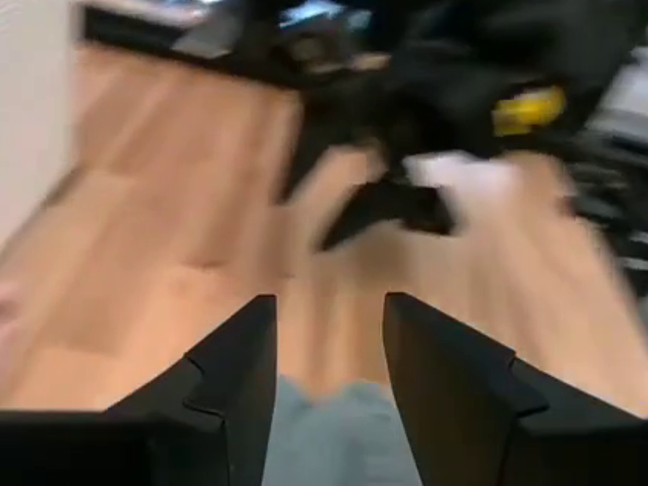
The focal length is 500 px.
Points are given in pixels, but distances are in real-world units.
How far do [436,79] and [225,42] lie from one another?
1.358 ft

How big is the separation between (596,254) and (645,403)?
183 millimetres

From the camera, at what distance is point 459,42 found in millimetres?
334

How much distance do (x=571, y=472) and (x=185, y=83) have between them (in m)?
0.616

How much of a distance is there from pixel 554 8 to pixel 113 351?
33.8cm

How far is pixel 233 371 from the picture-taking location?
6.9cm

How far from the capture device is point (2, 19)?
0.221 meters

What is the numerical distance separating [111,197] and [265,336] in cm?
36.2

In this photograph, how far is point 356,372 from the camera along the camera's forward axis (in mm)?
335

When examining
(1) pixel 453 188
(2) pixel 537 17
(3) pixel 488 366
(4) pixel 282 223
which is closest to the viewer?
(3) pixel 488 366

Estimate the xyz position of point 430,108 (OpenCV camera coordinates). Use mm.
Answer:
(68, -88, 332)

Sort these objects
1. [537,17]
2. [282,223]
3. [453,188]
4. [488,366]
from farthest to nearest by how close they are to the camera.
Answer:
[453,188], [282,223], [537,17], [488,366]

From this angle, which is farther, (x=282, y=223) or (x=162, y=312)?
(x=282, y=223)

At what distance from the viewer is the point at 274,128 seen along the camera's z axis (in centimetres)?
56.2

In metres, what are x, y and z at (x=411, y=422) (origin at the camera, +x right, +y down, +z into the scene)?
(0.015, 0.031, 0.090)

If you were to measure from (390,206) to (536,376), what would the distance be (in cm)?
29.6

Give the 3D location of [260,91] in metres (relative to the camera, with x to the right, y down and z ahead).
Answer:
(-0.082, -0.194, 0.630)

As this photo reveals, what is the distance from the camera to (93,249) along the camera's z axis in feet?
1.158

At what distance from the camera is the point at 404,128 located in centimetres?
33.5

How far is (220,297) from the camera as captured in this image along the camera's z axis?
0.352 meters

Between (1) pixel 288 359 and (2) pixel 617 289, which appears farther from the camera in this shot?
(2) pixel 617 289

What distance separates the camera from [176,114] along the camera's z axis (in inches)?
20.93
